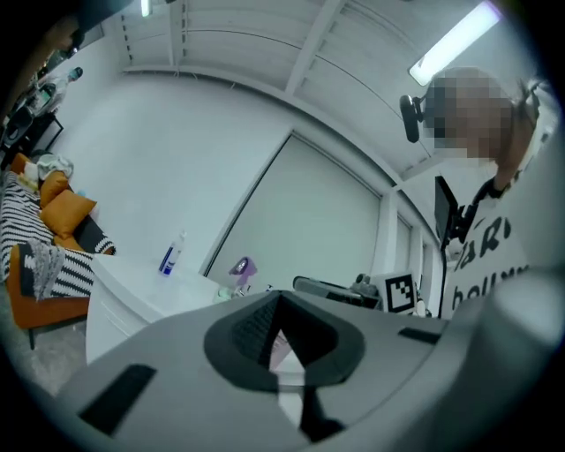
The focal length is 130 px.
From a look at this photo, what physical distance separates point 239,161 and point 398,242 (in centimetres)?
236.2

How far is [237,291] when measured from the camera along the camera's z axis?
2.227ft

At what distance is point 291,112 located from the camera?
132.3 cm

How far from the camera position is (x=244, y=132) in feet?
3.443

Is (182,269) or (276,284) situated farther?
(276,284)

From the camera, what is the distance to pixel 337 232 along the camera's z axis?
129.0 centimetres

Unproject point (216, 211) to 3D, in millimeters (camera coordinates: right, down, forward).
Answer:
(-426, -96, 829)

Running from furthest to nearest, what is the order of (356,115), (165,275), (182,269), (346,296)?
(356,115) > (182,269) > (165,275) > (346,296)

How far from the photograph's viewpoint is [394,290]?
0.141 metres

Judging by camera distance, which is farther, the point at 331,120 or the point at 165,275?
the point at 331,120

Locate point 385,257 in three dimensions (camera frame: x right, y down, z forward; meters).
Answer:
(1.171, 0.354, 1.256)

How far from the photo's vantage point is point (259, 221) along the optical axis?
1.075 m

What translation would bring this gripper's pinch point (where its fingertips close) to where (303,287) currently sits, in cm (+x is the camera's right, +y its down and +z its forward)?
(2.6, 4.2, 8.3)

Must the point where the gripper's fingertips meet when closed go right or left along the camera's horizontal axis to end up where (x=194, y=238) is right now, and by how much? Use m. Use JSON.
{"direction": "left", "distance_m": 0.549}

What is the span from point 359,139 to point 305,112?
729 millimetres

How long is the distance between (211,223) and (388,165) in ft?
6.711

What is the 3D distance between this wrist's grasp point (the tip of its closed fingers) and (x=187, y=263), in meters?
0.844

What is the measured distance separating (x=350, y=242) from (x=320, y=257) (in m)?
0.419

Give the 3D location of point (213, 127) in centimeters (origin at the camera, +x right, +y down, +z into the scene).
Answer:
(-61.6, -89.5, 97.0)

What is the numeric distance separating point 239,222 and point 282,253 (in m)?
0.432

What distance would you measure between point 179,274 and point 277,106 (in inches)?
75.54

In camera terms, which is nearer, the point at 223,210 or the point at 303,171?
the point at 223,210

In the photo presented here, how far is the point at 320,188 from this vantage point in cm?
135.6

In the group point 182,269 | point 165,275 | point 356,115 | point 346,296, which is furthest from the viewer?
point 356,115

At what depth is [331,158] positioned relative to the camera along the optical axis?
150.2cm

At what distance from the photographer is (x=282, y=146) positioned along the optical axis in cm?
133.6

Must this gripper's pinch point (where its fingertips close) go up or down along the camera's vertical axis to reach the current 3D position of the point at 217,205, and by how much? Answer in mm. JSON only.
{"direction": "up", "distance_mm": 192}
